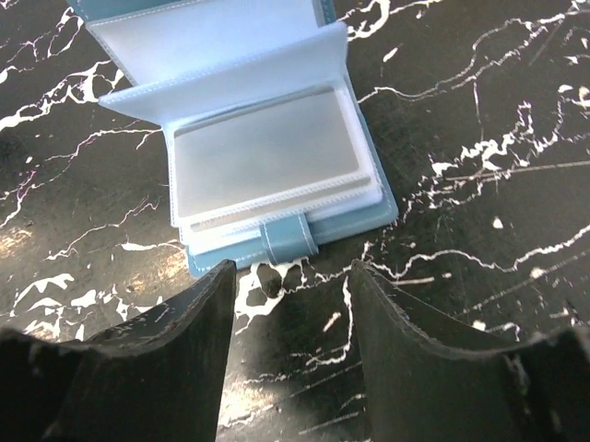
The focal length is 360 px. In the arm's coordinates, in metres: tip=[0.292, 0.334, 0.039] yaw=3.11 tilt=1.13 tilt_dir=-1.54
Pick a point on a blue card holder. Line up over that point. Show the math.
Blue card holder: at (277, 177)
Spot straight below the gripper: (302, 278)
Gap right in the image ≈ -0.008 m
Gap up in the image ≈ 0.045 m
Image right, in the arm's axes = (cos(yaw), sin(yaw)) = (cos(3.11), sin(3.11)) = (-1.000, 0.032)
Image up, in the arm's axes = (-sin(yaw), cos(yaw)) = (-0.032, -1.000)
Move = gap right × image right + gap up × image up = -0.008 × (-1.000, 0.032) + 0.045 × (-0.032, -1.000) = (0.007, -0.045) m
Target = tip + move = (0.292, 0.334) + (0.007, -0.045) = (0.299, 0.289) m
Distance to move = √(0.007² + (-0.045)²) = 0.046 m
Lined up before the move (within 0.02 m)? 0.046 ≥ 0.02, so no
